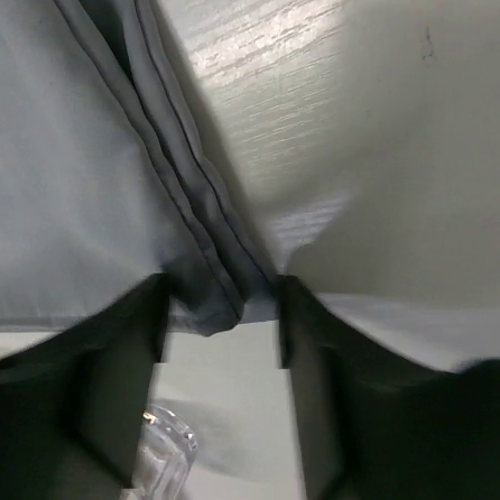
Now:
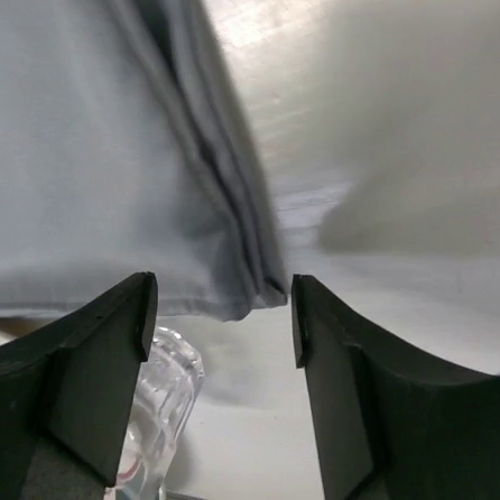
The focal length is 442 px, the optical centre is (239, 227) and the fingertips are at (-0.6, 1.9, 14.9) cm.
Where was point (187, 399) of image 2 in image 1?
[182, 470]
